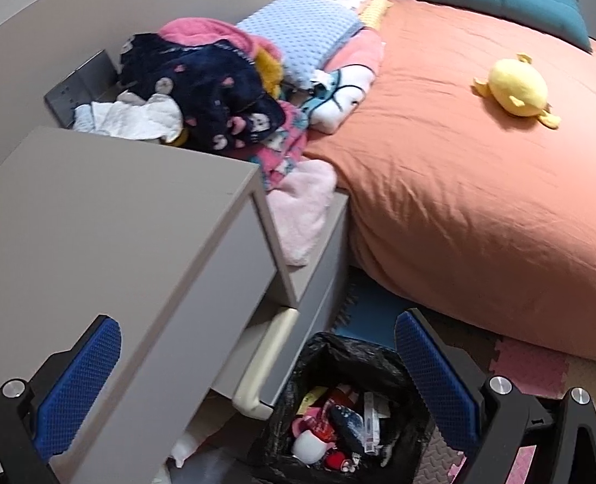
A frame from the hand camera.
Q1. How far off is the black-lined waste bin at (341, 447) from whoever took this picture in cm?
A1. 72.5 cm

Q2. How far off is the spot at pixel (260, 276) from whoever took this picture in cm?
A2. 39.4 cm

Q3. How far off is the yellow plush toy at (518, 91) from whoever took this picture in cm?
A3. 64.4 cm

Q4. How far off is the salmon-orange cover at (499, 203) from whoever took this picture in cm?
A4. 58.9 cm

Q5. How far off is the spot at pixel (359, 235) from whoever took this picture in cm?
A5. 76.1 cm

Q6. How far off is the spot at pixel (74, 393) from whoever took this picture in cm?
A6. 6.9 cm

Q7. Judging from the image, how far is the salmon-orange cover at (499, 203) from the black-lined waste bin at (341, 447) in cm?
A7. 67.2 cm

